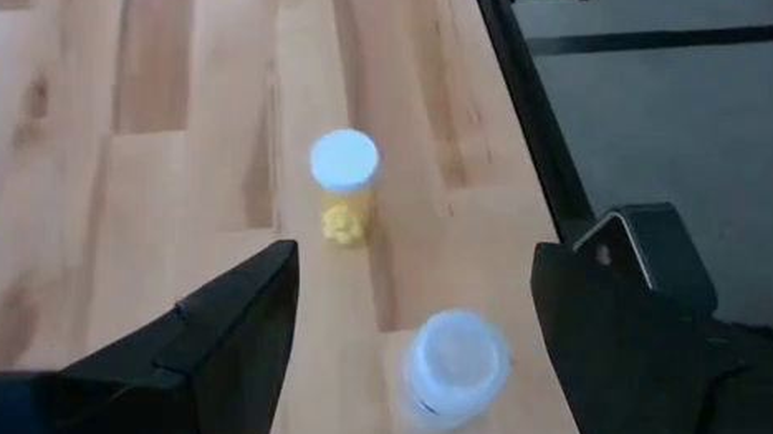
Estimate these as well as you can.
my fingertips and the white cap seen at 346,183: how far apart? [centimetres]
10.1

